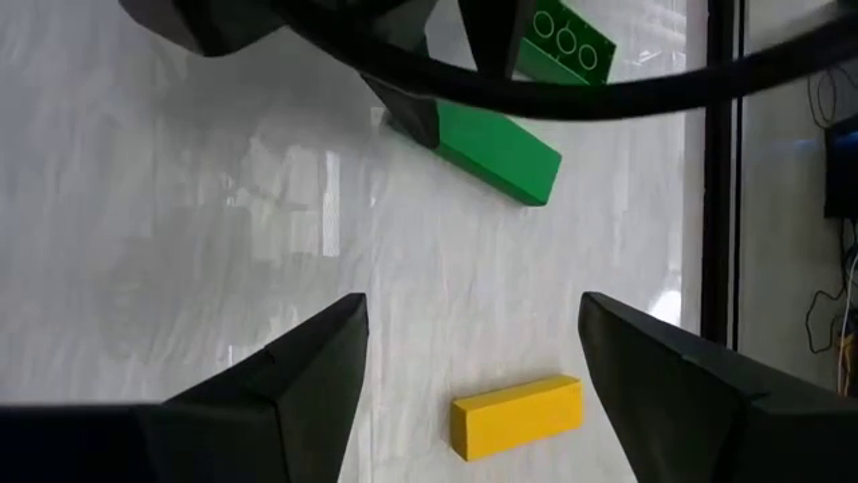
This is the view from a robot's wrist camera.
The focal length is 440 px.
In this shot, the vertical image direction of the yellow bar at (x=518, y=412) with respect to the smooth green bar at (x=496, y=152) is down.
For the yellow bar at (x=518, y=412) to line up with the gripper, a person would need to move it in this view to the left.
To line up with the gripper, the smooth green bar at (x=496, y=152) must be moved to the left in this image.
